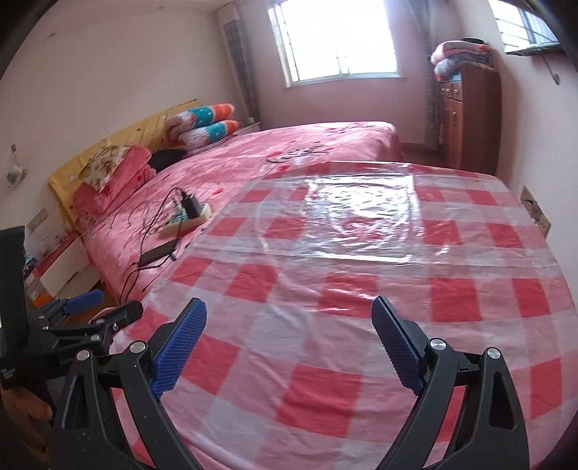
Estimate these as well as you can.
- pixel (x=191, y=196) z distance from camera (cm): 61.6
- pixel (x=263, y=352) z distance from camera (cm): 18.4
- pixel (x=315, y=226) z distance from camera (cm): 32.3
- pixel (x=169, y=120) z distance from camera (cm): 168.7
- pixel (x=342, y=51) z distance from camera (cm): 184.4
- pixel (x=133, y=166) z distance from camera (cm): 129.7
